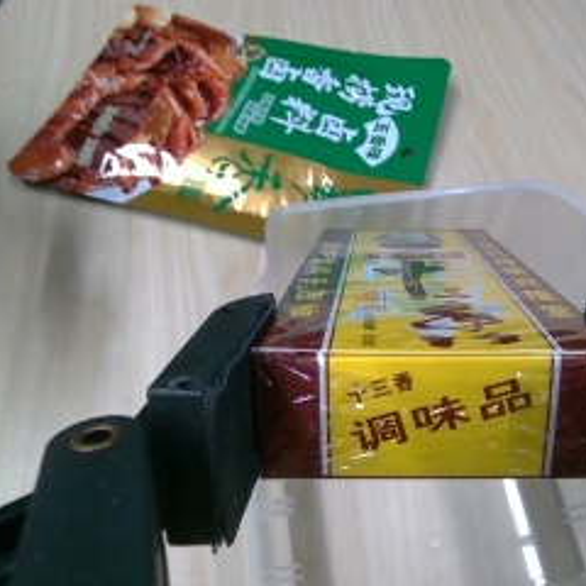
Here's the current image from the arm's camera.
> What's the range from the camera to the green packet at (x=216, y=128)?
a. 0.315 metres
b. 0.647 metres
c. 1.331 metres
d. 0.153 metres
a. 0.315 metres
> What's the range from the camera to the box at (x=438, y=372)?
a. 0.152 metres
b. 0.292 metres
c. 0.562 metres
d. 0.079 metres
d. 0.079 metres
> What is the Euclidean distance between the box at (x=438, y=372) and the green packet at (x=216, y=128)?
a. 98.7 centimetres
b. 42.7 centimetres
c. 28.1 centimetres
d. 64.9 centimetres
c. 28.1 centimetres
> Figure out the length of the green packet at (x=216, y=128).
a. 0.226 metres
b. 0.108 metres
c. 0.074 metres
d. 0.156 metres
a. 0.226 metres
